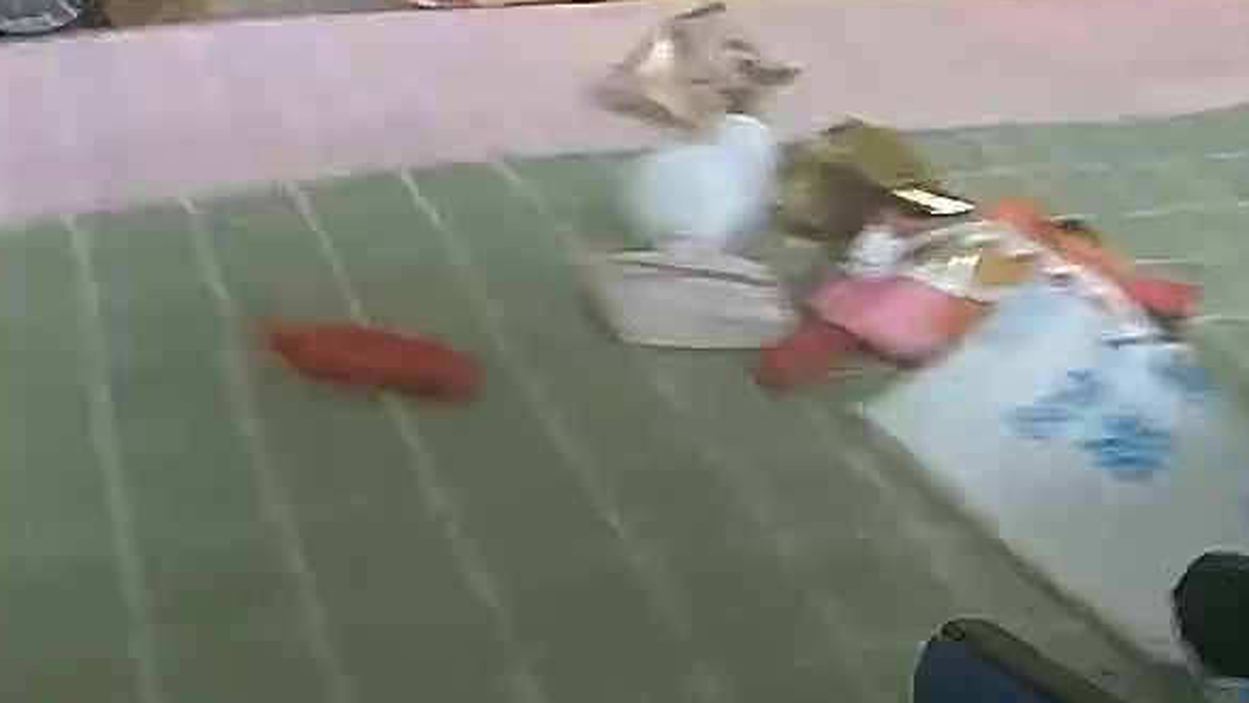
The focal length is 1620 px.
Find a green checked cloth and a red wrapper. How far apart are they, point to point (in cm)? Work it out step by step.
Green checked cloth: at (208, 610), depth ≈ 27.4 cm
Red wrapper: at (372, 357), depth ≈ 34.1 cm
Offset across the image ≈ 4.8 cm
Depth offset = 34.1 - 27.4 = 6.7 cm
Distance = √(offset across the image² + depth offset²) = √(4.8² + 6.7²) = 8.2 cm
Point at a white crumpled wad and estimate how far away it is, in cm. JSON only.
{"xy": [699, 186], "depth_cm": 38.4}
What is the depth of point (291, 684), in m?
0.257
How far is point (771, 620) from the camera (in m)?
0.275
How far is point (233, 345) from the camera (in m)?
0.350
